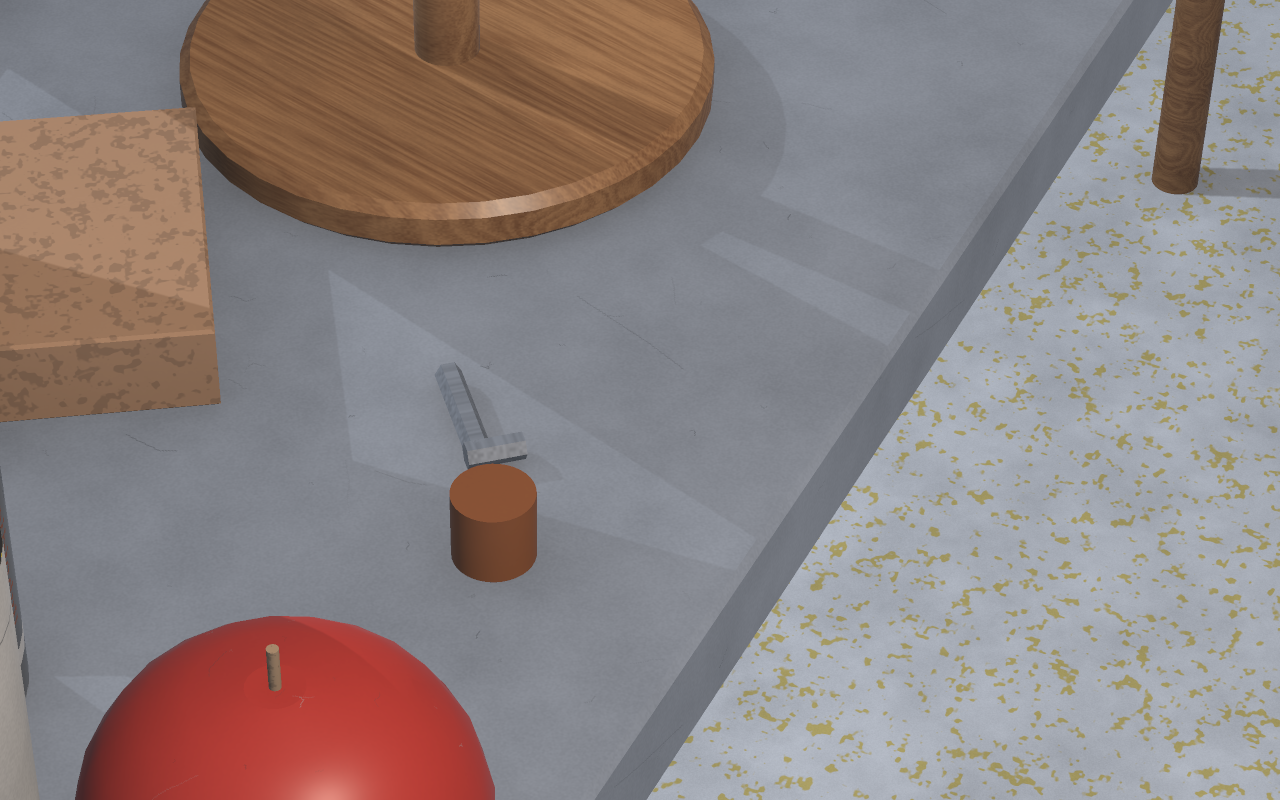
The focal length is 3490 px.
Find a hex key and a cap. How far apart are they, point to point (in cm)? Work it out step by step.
Hex key: at (473, 425), depth ≈ 83.6 cm
Cap: at (493, 522), depth ≈ 79.1 cm
Difference across the image ≈ 2.3 cm
Depth difference = 83.6 - 79.1 = 4.5 cm
Straight-line distance = √(difference across the image² + depth difference²) = √(2.3² + 4.5²) = 5.1 cm
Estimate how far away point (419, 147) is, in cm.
90.6
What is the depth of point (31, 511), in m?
0.819
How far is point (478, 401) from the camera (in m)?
0.852
